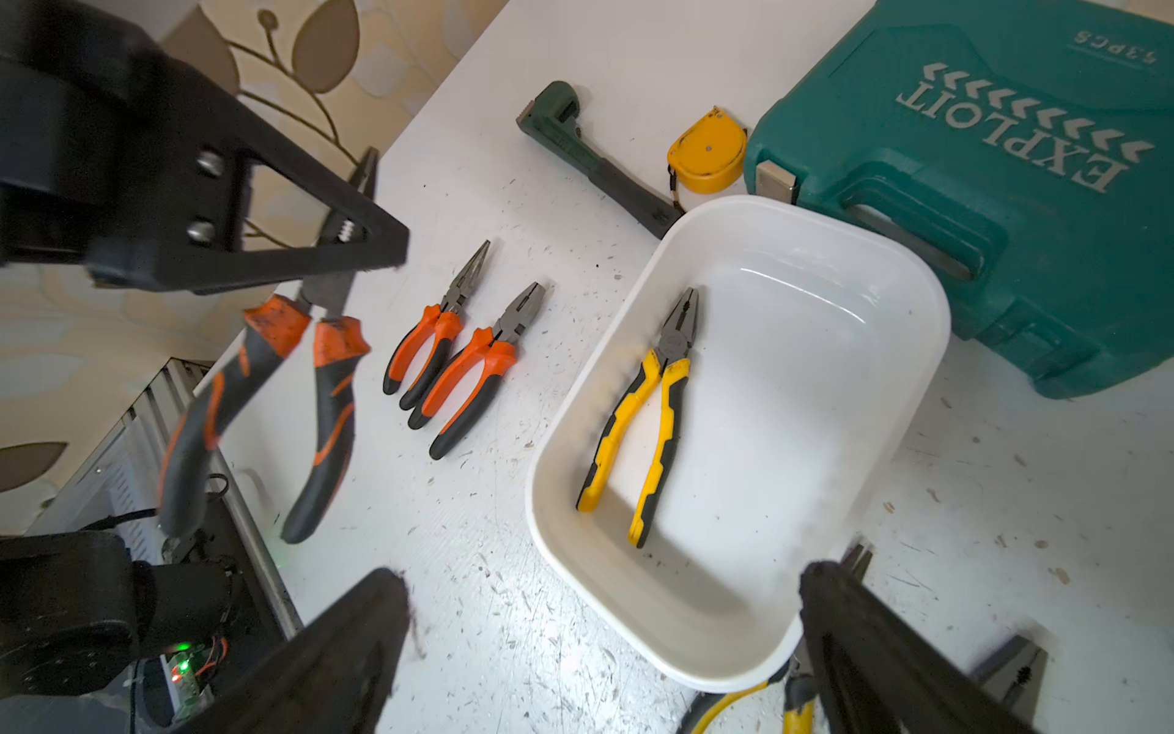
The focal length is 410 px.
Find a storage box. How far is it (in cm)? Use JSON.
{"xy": [914, 330], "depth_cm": 22.9}
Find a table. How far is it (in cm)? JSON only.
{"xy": [507, 603], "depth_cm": 29.6}
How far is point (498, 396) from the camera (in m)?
0.353
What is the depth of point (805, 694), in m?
0.224
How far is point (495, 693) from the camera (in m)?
0.280
